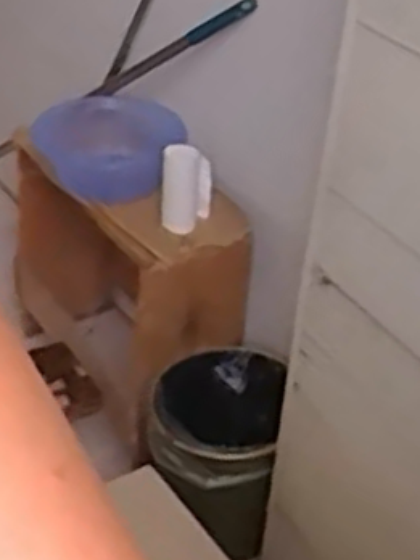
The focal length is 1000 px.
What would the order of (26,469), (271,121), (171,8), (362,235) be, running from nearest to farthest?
(26,469)
(362,235)
(271,121)
(171,8)

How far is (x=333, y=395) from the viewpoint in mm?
1276

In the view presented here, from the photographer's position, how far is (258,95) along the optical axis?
1478mm

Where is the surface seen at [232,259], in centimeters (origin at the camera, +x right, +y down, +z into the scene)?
(3.3, -3.1, 151.5)

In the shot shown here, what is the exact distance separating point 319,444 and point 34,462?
1.073 metres

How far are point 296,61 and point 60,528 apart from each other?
1.136 m

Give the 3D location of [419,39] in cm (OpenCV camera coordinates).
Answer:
(19.9, -22.9, 96.0)

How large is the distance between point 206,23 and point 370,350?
2.035ft

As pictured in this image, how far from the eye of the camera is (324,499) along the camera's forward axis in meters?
1.339

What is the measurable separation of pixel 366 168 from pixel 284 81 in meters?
0.350

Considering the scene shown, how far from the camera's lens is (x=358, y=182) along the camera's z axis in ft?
3.652

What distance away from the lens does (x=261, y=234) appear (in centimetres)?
160.3

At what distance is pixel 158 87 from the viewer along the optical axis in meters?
1.702

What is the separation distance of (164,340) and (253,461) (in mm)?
250

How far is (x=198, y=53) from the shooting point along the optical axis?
5.215 feet

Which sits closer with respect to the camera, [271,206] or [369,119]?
[369,119]

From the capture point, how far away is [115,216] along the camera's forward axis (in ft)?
4.936

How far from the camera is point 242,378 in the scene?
5.115 ft

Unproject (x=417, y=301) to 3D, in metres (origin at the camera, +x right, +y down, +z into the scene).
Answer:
(0.213, 0.020, 1.079)

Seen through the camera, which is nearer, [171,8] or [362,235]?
[362,235]

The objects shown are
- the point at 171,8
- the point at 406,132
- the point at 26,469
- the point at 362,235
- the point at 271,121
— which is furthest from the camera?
the point at 171,8

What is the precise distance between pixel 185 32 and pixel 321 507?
2.464ft

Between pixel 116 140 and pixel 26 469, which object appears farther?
pixel 116 140
